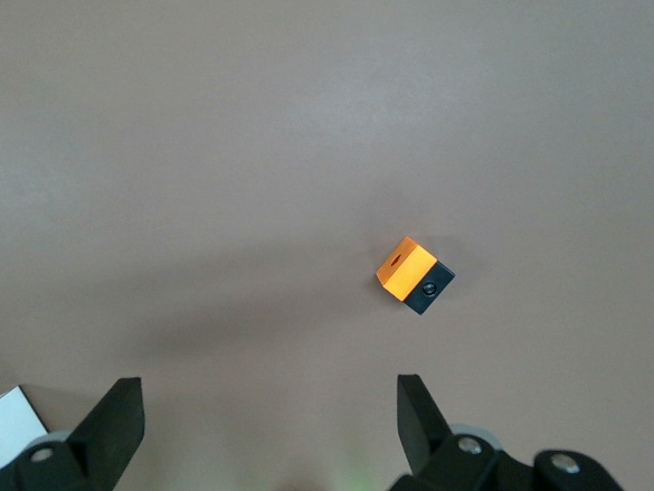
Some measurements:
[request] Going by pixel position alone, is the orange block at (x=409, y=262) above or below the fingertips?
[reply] Above.
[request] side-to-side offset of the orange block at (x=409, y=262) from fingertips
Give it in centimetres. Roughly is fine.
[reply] Right: 16 centimetres.
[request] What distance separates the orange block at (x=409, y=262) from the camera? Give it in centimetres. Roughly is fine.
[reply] 56 centimetres.
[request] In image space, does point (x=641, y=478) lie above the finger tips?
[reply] No.
